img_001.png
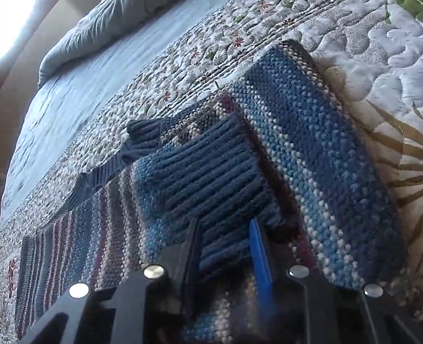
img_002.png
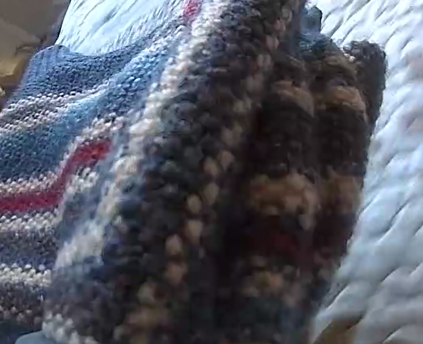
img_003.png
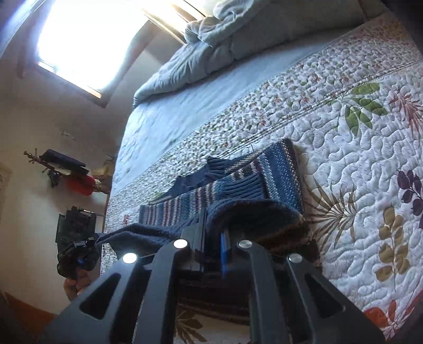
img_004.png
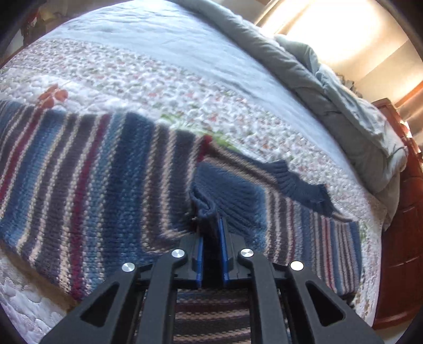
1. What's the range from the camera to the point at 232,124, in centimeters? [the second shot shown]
8.2 centimeters
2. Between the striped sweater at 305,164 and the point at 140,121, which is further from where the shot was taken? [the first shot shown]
The point at 140,121
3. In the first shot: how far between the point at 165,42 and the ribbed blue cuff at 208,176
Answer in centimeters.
32.8 centimeters
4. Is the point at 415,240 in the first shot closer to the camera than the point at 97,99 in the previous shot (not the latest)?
Yes
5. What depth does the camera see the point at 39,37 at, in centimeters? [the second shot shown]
257.8 centimeters
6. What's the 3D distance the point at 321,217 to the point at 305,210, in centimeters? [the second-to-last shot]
2.7 centimeters
